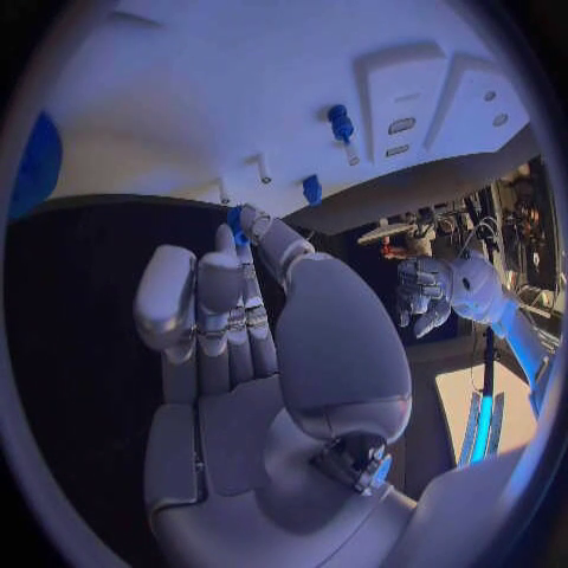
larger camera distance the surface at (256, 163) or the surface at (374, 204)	The surface at (374, 204)
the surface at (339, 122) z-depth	80 mm
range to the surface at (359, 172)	166 mm
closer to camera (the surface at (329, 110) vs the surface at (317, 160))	The surface at (329, 110)
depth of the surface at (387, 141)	98 mm
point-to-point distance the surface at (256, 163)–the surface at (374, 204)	306 mm
